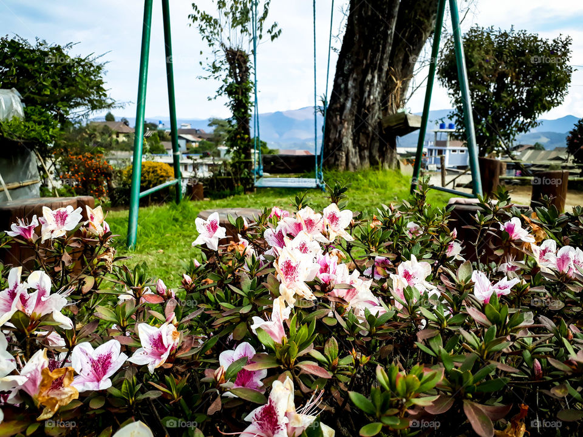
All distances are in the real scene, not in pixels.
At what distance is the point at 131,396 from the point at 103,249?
0.70 m

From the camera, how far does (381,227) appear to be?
4.64 feet

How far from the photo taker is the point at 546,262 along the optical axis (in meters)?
1.16

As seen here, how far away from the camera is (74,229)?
3.90 ft

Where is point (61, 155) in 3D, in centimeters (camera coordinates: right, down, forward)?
(-601, -164, 1035)

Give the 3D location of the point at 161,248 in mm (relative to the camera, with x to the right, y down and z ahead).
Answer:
(-1345, 312, 4121)

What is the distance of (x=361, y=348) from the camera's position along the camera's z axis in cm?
84

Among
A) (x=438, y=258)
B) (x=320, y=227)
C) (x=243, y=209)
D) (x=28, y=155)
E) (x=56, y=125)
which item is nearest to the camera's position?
(x=320, y=227)

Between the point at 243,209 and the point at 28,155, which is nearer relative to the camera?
the point at 243,209

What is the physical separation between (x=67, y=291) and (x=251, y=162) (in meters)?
6.75

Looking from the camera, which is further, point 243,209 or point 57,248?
point 243,209

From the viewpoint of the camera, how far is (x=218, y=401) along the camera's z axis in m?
0.64

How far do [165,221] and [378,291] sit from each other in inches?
161

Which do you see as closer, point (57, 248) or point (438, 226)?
point (57, 248)

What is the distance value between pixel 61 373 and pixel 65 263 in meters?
0.65

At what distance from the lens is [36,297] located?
71cm

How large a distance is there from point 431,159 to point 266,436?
31583 mm

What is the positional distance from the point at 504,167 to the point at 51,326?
11724 mm

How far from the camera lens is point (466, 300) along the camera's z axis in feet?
2.98

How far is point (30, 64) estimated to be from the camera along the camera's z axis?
7148mm

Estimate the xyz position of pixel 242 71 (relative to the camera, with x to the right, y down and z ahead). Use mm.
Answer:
(-910, -2742, 7395)

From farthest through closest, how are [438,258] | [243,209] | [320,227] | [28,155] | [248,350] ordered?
[28,155]
[243,209]
[438,258]
[320,227]
[248,350]

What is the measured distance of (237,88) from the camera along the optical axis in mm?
7324
